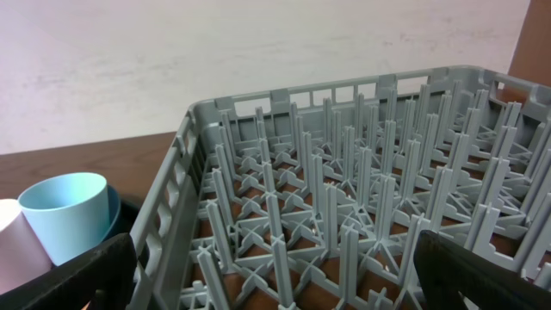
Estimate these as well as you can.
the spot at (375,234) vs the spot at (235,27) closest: the spot at (375,234)
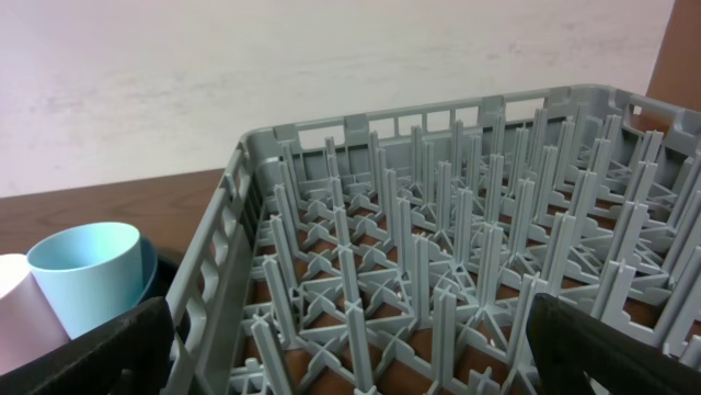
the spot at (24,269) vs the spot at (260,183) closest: the spot at (24,269)
